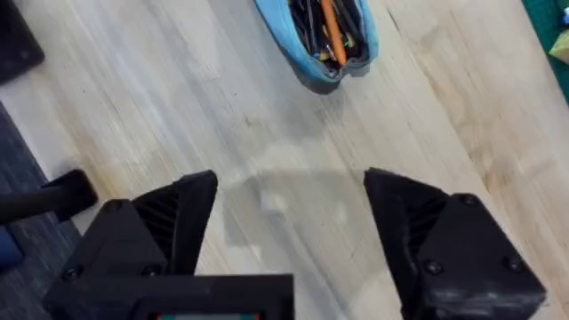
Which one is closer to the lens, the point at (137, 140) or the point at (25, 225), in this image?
The point at (137, 140)
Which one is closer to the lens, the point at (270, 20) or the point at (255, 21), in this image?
The point at (270, 20)
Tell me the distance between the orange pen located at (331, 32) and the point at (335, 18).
Around 0.7 inches
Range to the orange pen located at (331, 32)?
Around 13.3 inches
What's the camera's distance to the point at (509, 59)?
Around 15.3 inches
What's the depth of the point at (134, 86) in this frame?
Around 15.0 inches
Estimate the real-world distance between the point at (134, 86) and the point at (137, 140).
Around 2.5 inches
